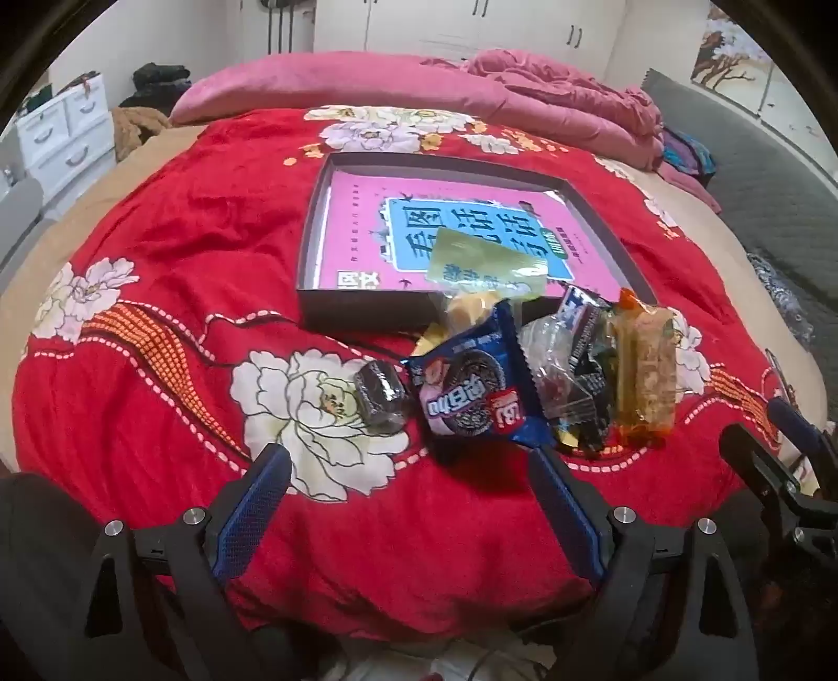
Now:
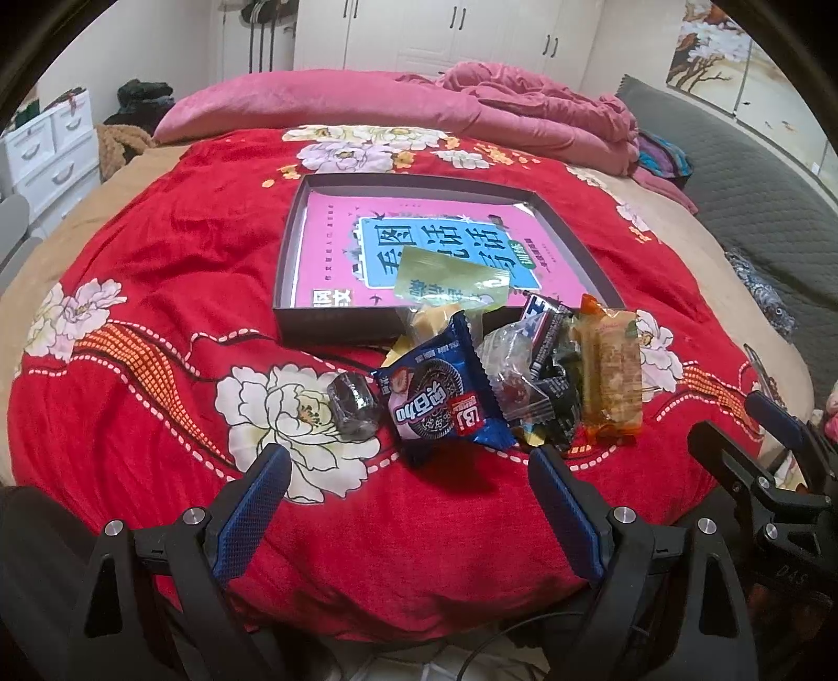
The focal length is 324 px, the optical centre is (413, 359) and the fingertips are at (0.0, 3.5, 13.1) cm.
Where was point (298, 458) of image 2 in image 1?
[321, 452]
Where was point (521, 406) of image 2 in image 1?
[561, 404]
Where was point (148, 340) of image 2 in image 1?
[160, 321]
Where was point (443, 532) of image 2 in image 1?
[471, 534]
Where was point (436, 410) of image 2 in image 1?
[473, 405]
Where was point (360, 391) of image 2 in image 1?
[390, 381]
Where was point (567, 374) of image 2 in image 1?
[603, 371]
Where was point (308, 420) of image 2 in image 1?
[331, 410]
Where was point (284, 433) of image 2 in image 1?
[305, 424]
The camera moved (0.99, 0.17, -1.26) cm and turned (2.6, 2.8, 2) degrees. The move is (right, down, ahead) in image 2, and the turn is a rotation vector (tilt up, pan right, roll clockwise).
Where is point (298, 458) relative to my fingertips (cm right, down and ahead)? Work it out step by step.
In image 1: (321, 452)
Lens distortion: too large to triangulate
Depth ≈ 16.3 cm
Right of the camera ≈ -6.2 cm
Down from the camera ≈ 5.4 cm
From the fingertips = (right, down, depth) - fingertips = (-6.2, 5.4, 16.3) - (0.0, 3.5, 13.1) = (-6.2, 1.9, 3.2) cm
Between the fingers? no
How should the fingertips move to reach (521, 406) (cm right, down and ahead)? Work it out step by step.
In image 1: (561, 404)
Lens distortion: too large to triangulate
Depth ≈ 15.9 cm
Right of the camera ≈ 5.6 cm
Down from the camera ≈ 2.4 cm
From the fingertips = (right, down, depth) - fingertips = (5.6, 2.4, 15.9) - (0.0, 3.5, 13.1) = (5.6, -1.1, 2.8) cm
Between the fingers? no
